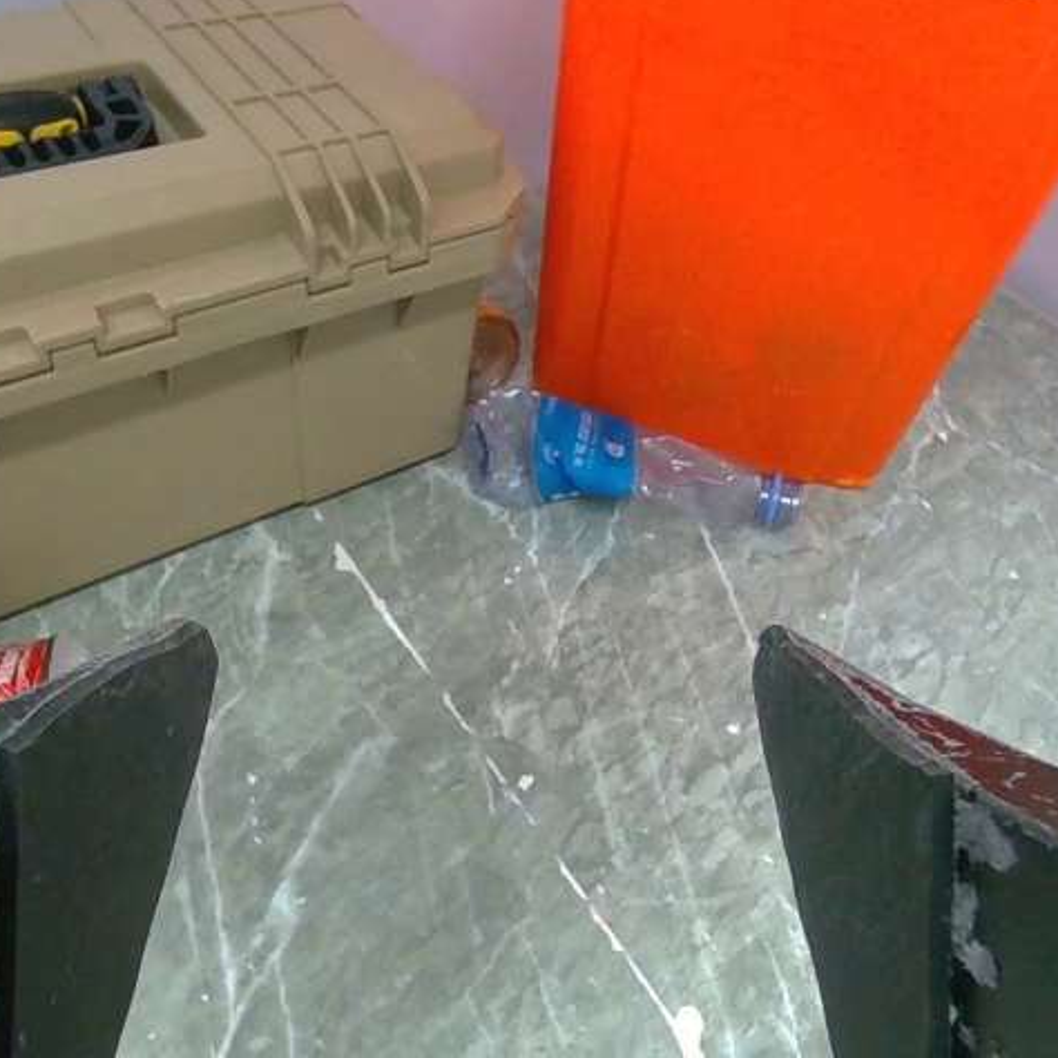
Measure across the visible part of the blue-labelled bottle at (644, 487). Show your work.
Real span ≈ 19.6 cm
Edges: (465, 431), (773, 528)
Apparent span = √((773 − 465)² + (528 − 431)²) = 323 px
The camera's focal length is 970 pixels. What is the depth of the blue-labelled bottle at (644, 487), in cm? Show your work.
Depth = focal length × real span ÷ apparent span = 970 × 19.6 ÷ 323 = 58.9 cm
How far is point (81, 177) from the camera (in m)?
0.373
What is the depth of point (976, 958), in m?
0.078
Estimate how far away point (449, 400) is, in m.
0.555
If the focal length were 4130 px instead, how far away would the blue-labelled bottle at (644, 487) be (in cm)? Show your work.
Depth = focal length × real span ÷ apparent span = 4130 × 19.6 ÷ 323 = 250.6 cm
